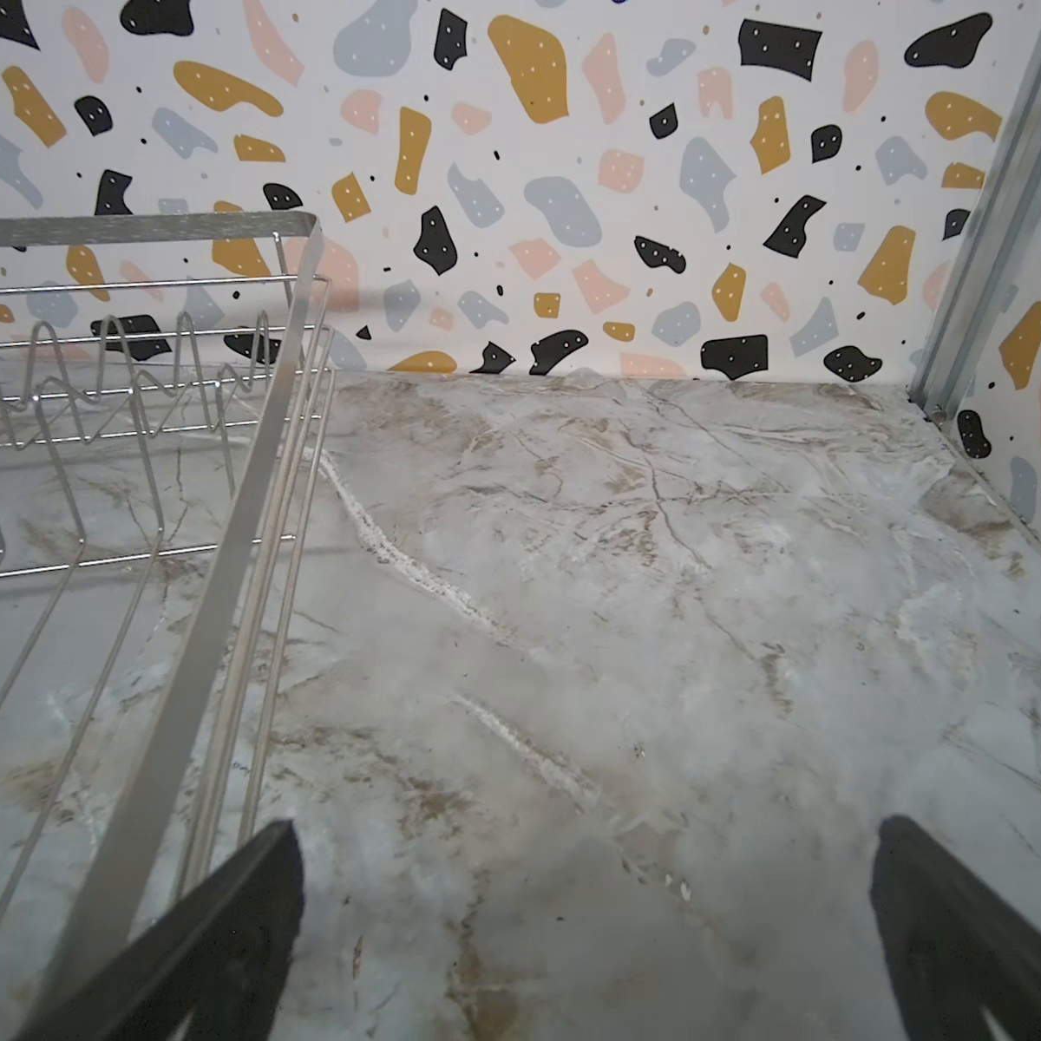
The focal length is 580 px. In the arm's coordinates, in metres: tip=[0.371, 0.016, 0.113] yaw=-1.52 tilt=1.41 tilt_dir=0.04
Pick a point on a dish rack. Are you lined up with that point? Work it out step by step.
Dish rack: pixel (39, 511)
Going straight down, the gripper lands: below the picture
Error right in the picture ≈ -0.287 m
Error up in the picture ≈ 0.209 m
Picture right, in the arm's axes = (cos(yaw), sin(yaw)) = (cos(-1.52), sin(-1.52)) = (0.051, -0.999)
Picture up, in the arm's axes = (-sin(yaw), cos(yaw)) = (0.999, 0.051)
Move = error right * picture right + error up * picture up = -0.287 * (0.051, -0.999) + 0.209 * (0.999, 0.051) = (0.194, 0.297) m
Goal = tip + move = (0.371, 0.016) + (0.194, 0.297) = (0.565, 0.313) m
Distance to move = sqrt(0.194^2 + 0.297^2) = 0.355 m
Lined up (within 0.02 m)? 0.355 >= 0.02, so no
